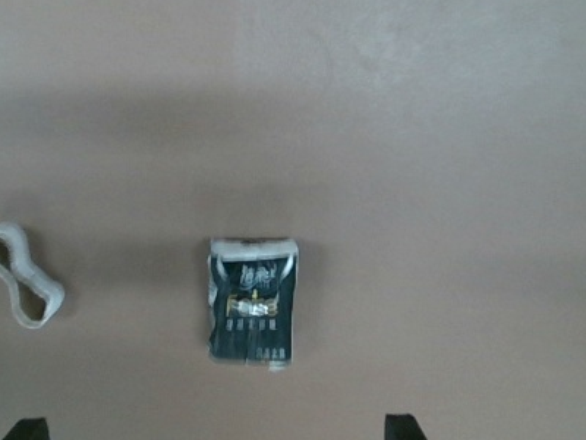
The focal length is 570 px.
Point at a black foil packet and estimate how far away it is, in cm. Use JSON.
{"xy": [254, 272], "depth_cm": 35.1}
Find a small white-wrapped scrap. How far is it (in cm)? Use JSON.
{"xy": [35, 294], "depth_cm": 37.7}
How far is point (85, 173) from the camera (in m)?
0.36
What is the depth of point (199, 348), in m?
0.39
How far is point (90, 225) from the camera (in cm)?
37.1
